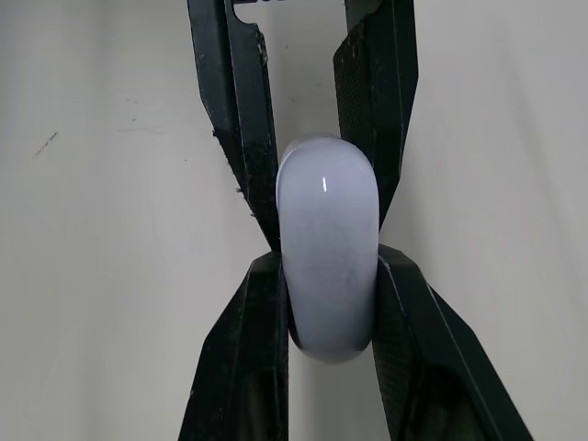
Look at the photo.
> How much distance separates the camera from point (327, 349)?
a: 5.3 centimeters b: 3.7 centimeters c: 7.6 centimeters d: 10.9 centimeters
c: 7.6 centimeters
> How much distance separates the camera from point (125, 106)?
a: 18.7 centimeters b: 36.5 centimeters
a: 18.7 centimeters
> How much distance separates the camera from point (335, 141)?
a: 32.9 centimeters b: 69.0 centimeters c: 15.7 centimeters d: 7.5 centimeters
d: 7.5 centimeters
> How much distance separates the camera from point (295, 280)?
a: 7.3 centimeters b: 3.3 centimeters c: 4.9 centimeters d: 2.3 centimeters
a: 7.3 centimeters
> How much distance separates the camera from point (256, 341)?
a: 6.2 centimeters b: 10.2 centimeters
a: 6.2 centimeters
> How much distance separates the camera from point (175, 256)?
a: 9.5 centimeters b: 17.2 centimeters
b: 17.2 centimeters
> How far into the scene is point (527, 147), counting from the camera?
a: 32.1 centimeters b: 19.3 centimeters c: 11.6 centimeters
b: 19.3 centimeters
> Give an estimate of the distance between point (527, 147) and point (125, 106).
a: 21.6 centimeters b: 55.9 centimeters c: 89.9 centimeters d: 34.8 centimeters
a: 21.6 centimeters
